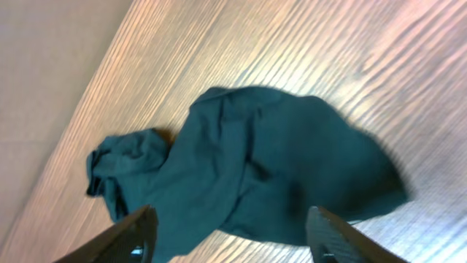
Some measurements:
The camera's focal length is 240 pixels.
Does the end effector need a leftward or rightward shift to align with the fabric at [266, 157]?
Right
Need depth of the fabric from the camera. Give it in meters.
0.31 m
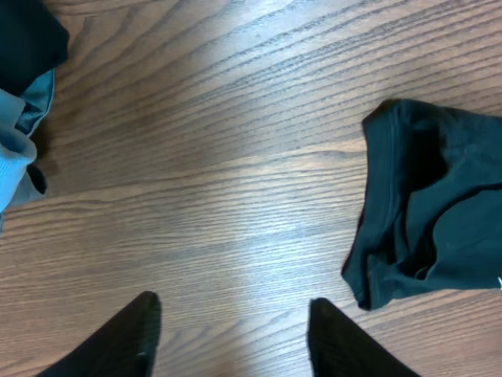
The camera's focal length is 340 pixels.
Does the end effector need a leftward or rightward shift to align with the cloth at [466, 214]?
Right
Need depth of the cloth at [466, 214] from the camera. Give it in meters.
0.28 m
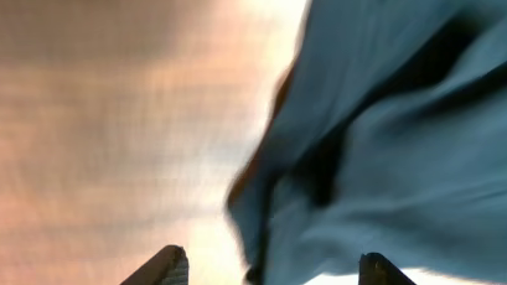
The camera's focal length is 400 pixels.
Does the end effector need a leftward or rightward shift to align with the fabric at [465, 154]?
Right
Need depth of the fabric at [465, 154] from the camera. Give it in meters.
0.18 m
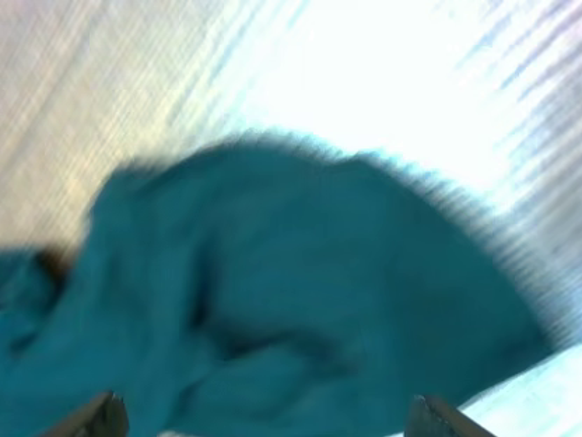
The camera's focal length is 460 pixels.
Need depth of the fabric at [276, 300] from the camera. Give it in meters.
0.28 m
